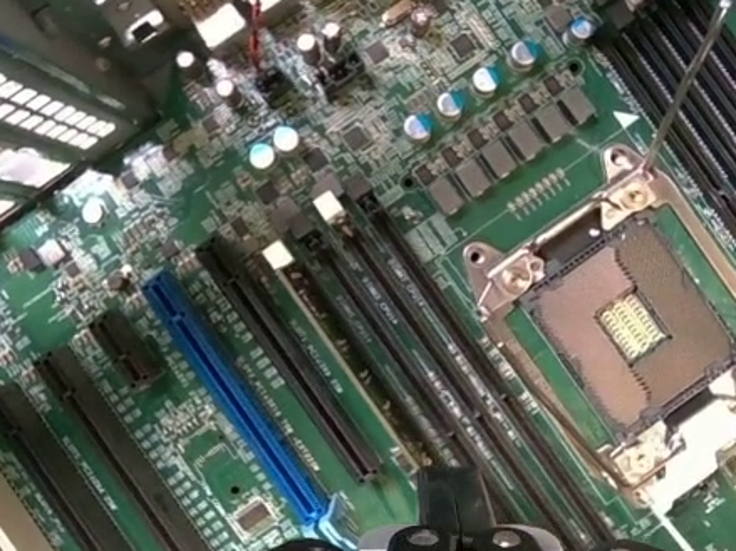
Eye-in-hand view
For pixel (79, 123) versus pixel (5, 287), the deeper object is pixel (5, 287).
Along the camera's viewing axis, pixel (433, 411) is 0.211m out.
Seen from the camera, pixel (485, 334) lies at a depth of 0.213m.
From the lens, pixel (202, 513) is about 0.219m away.
